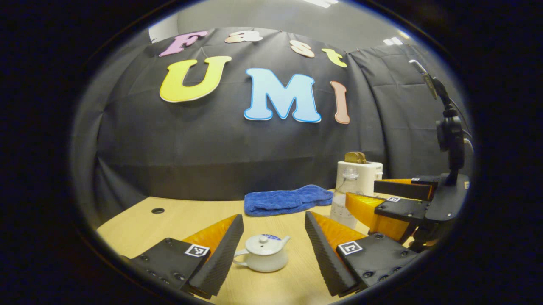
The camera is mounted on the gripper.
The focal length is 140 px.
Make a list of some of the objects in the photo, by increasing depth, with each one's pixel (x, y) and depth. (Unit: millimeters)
1. white teapot: [265, 253]; 157 mm
2. clear plastic bottle: [339, 213]; 203 mm
3. yellow letter U: [172, 90]; 425 mm
4. blue towel: [276, 202]; 467 mm
5. blue letter M: [266, 84]; 559 mm
6. orange letter I: [341, 116]; 671 mm

